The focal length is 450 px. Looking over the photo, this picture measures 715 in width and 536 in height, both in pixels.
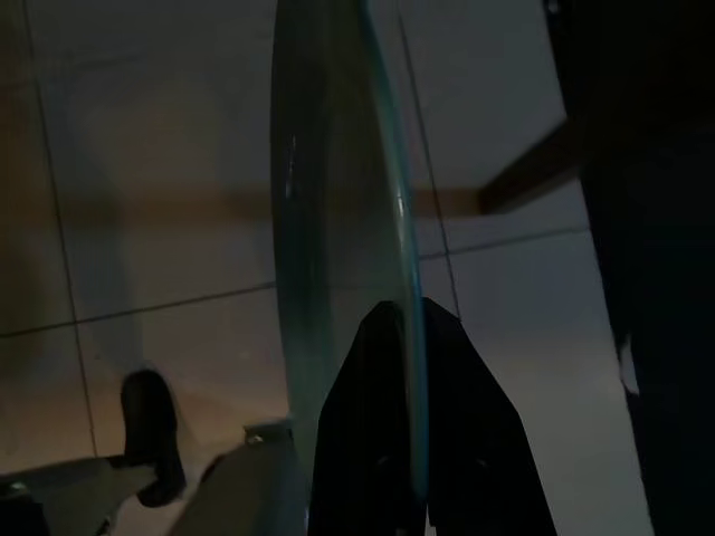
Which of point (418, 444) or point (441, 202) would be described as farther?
point (441, 202)

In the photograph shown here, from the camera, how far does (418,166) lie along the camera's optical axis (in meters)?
0.735

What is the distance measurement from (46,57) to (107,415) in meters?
0.595

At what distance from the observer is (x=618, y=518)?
0.711m

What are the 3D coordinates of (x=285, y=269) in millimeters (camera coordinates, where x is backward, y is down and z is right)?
(-220, 4, -34)

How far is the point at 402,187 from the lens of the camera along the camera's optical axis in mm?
72

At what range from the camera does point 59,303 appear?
710mm

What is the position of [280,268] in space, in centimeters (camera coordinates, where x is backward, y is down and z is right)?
(-22.6, 0.4, -3.7)

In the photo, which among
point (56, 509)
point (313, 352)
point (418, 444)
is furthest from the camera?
point (56, 509)

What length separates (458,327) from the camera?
89mm

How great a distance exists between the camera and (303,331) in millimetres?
208

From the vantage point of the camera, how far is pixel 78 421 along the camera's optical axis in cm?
69.7

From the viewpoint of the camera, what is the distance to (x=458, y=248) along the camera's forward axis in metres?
0.726

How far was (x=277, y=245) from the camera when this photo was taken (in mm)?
226

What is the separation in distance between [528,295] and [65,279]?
2.419ft

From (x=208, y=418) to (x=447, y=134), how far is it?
1.925 ft

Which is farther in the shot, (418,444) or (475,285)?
(475,285)

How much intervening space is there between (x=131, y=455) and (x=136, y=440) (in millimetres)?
49

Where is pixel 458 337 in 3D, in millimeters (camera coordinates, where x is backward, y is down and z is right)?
(-85, 14, 19)

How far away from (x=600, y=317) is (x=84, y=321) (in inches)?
32.26

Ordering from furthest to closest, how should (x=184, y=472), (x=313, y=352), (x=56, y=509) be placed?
(x=184, y=472) → (x=56, y=509) → (x=313, y=352)

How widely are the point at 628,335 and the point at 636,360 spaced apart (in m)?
0.040

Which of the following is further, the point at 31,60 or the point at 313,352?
the point at 31,60
